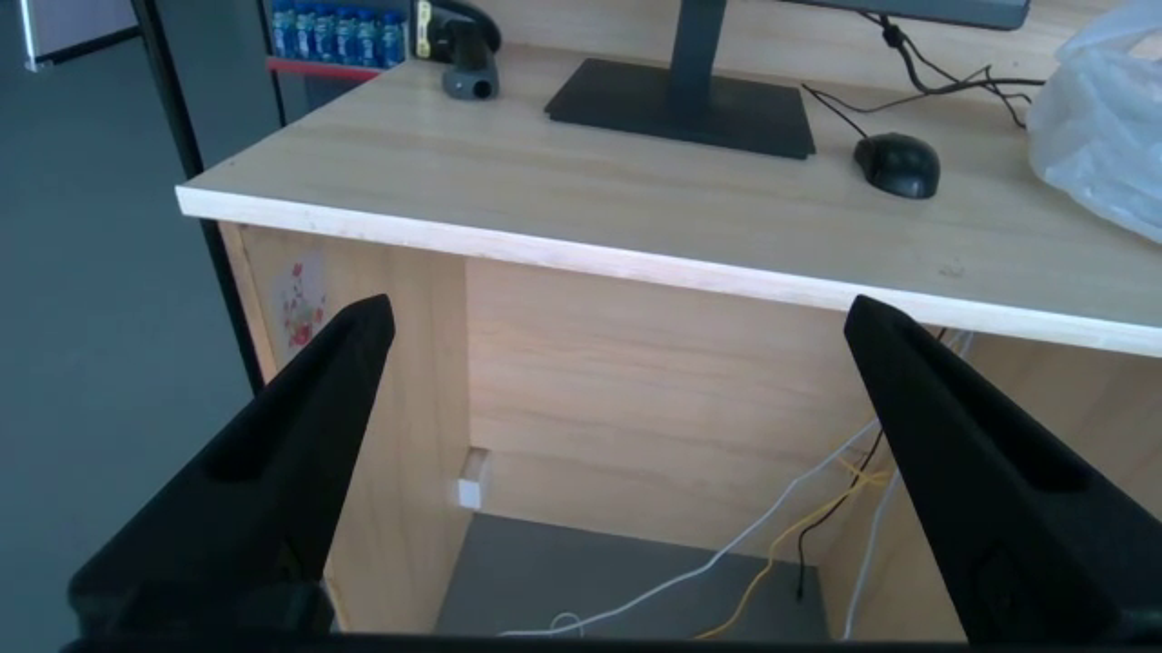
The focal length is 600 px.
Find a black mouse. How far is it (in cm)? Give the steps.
Position in the image: (897, 160)
Edge pixels: (856, 154), (939, 174)
Size in pixels = √((939 − 856)² + (174 − 154)²) = 85 px
Actual size ≈ 6.5 cm
Depth = focal length × actual size ÷ size in pixels = 600 × 6.5 ÷ 85 = 45.9 cm
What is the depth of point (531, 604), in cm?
116.8
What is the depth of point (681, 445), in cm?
110.8
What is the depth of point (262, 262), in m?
0.414
